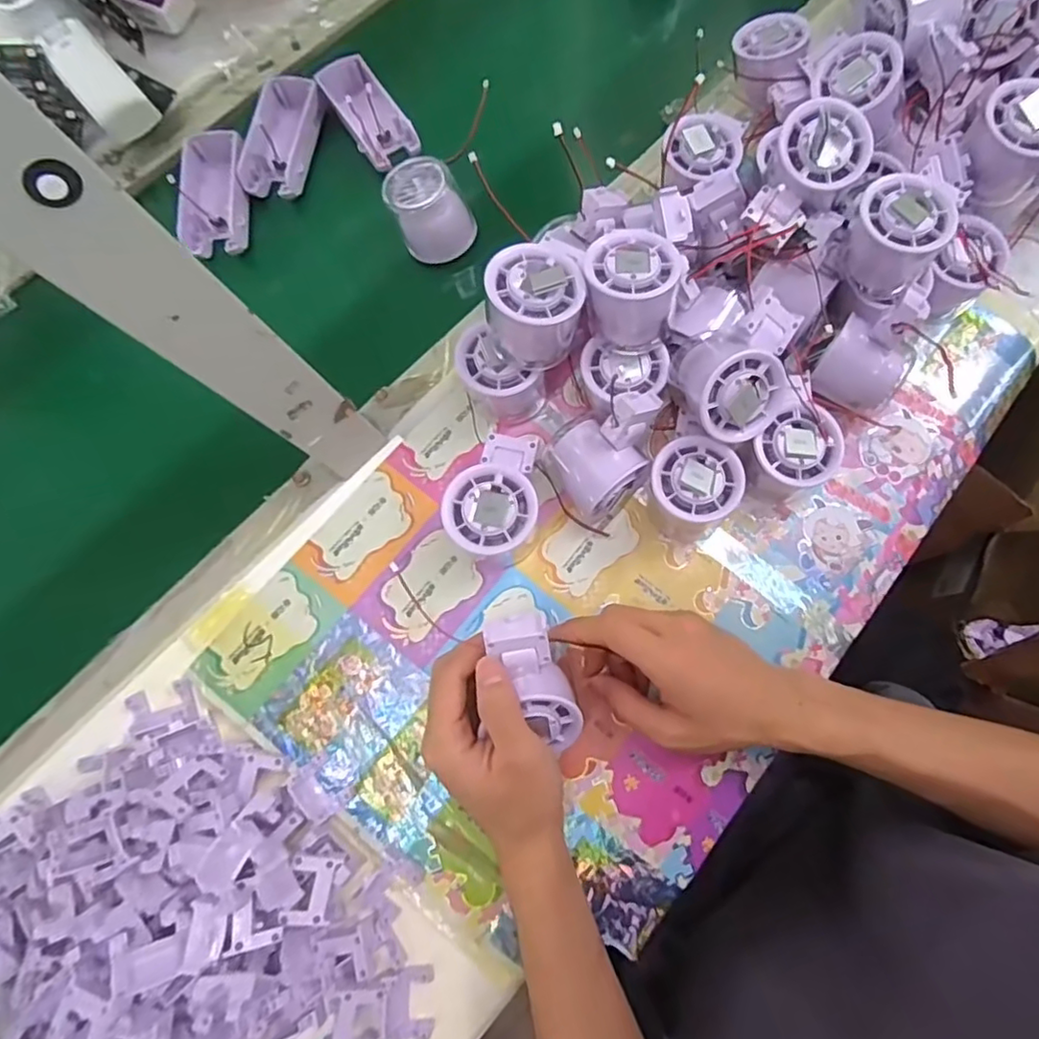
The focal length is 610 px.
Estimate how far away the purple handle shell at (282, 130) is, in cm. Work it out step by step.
Edges: (298, 76), (263, 199)
Physical span ≈ 11.0 cm
Span in pixels = √((298 − 263)² + (199 − 76)²) = 128 px
Distance = focal length × physical span ÷ span in pixels = 610 × 11.0 ÷ 128 = 52.4 cm
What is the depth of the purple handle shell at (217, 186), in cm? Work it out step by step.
Edges: (212, 130), (211, 258)
Physical span ≈ 10.7 cm
Span in pixels = √((212 − 211)² + (258 − 130)²) = 128 px
Distance = focal length × physical span ÷ span in pixels = 610 × 10.7 ÷ 128 = 51.0 cm
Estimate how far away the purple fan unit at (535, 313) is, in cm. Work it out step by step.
Edges: (535, 242), (535, 368)
Physical span ≈ 8.0 cm
Span in pixels = 368 − 242 = 126 px
Distance = focal length × physical span ÷ span in pixels = 610 × 8.0 ÷ 126 = 38.7 cm
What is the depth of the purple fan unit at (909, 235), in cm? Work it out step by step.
Edges: (895, 173), (895, 293)
Physical span ≈ 8.0 cm
Span in pixels = 293 − 173 = 120 px
Distance = focal length × physical span ÷ span in pixels = 610 × 8.0 ÷ 120 = 40.7 cm
